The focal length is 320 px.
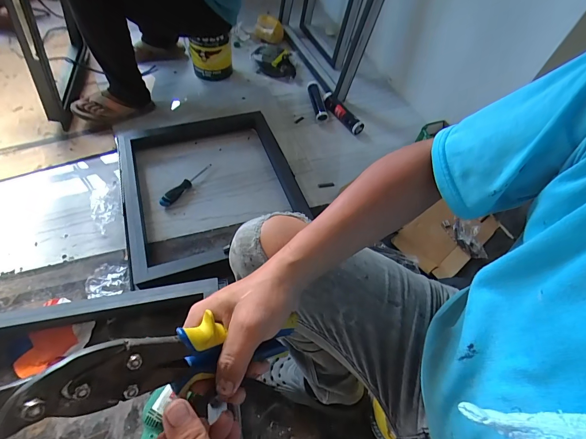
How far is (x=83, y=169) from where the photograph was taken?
0.96 meters

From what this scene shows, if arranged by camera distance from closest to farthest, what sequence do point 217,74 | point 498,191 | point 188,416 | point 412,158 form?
point 188,416 → point 498,191 → point 412,158 → point 217,74

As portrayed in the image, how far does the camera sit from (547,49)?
1391 mm

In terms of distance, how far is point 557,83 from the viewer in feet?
0.85

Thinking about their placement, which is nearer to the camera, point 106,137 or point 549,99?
point 549,99

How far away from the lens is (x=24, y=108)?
113.8 cm

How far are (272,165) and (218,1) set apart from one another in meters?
0.58

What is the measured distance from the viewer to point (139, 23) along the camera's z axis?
120.4cm

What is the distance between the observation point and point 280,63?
1.37 m

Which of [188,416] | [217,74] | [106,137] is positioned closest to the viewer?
[188,416]

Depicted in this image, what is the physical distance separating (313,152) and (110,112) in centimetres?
71.9

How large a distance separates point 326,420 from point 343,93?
1.08 metres

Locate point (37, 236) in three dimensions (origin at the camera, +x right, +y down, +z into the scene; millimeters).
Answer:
(-698, 45, 871)

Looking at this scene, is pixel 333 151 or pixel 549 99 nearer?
pixel 549 99

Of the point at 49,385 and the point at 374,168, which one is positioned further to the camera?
the point at 374,168

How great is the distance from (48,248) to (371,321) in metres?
0.88

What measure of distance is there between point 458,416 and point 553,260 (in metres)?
0.17

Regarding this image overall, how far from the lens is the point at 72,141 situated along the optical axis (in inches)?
41.71

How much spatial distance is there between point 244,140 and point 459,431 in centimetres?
101.1

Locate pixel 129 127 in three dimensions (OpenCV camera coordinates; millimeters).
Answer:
(-580, -327, 1128)

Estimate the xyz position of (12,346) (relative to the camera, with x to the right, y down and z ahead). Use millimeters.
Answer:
(-607, 276, 691)

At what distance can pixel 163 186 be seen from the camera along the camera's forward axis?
0.99 m

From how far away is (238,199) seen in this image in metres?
1.00
